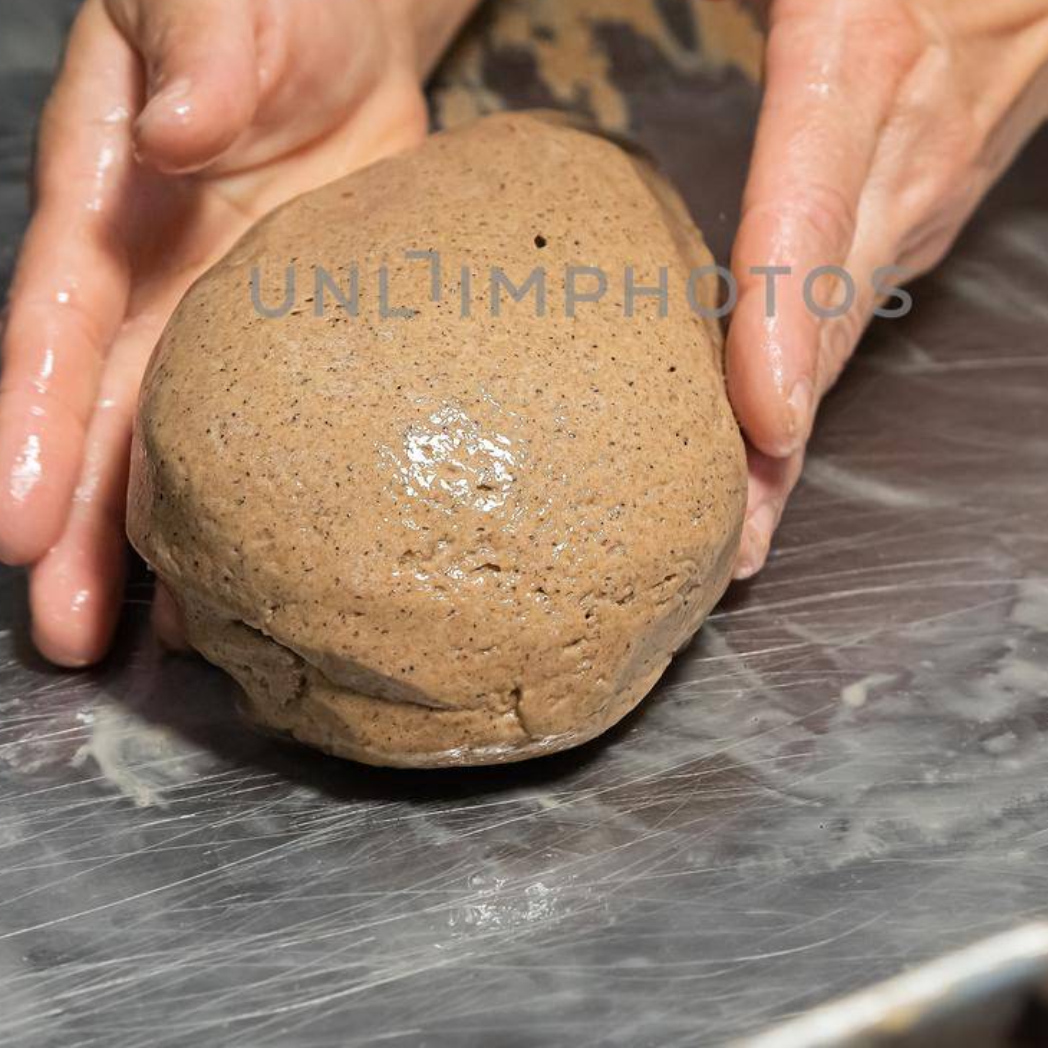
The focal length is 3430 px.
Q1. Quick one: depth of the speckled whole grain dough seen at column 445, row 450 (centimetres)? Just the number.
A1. 70.9

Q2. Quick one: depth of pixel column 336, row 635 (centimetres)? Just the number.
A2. 70.1

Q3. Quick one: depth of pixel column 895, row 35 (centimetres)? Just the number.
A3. 81.3

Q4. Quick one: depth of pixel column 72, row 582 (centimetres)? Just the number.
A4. 75.0

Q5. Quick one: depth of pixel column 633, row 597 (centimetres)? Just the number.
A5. 71.1

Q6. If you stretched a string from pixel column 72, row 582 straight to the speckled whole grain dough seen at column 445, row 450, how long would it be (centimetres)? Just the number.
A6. 9.8

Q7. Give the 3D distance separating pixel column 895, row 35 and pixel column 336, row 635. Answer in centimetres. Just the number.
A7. 21.3

